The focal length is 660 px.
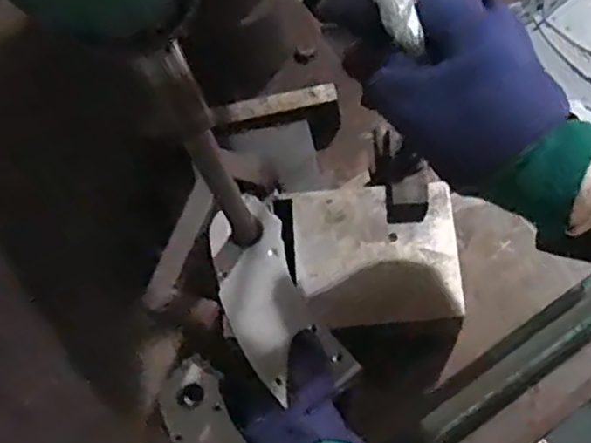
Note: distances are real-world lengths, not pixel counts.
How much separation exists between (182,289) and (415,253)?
17.7cm

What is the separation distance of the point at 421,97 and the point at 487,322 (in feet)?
1.010

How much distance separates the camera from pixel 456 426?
0.542 m

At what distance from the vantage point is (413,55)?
33.1 cm

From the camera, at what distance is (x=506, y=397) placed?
1.835ft

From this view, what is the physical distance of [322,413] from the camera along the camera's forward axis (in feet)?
1.430

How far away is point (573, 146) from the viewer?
1.052 feet

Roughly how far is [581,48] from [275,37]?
35.6 cm

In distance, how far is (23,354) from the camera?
67.8cm

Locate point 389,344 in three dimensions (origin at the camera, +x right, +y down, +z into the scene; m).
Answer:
(0.078, 0.101, 0.524)

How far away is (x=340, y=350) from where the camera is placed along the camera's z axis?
1.587 feet

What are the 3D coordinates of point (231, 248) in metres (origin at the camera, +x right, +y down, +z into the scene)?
(-0.046, 0.023, 0.528)

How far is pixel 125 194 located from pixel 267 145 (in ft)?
0.675

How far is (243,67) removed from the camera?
622 mm

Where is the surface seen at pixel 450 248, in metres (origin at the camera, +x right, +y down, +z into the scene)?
(0.123, 0.021, 0.507)

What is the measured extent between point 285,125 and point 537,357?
12.36 inches

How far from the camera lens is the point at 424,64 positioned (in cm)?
32.7
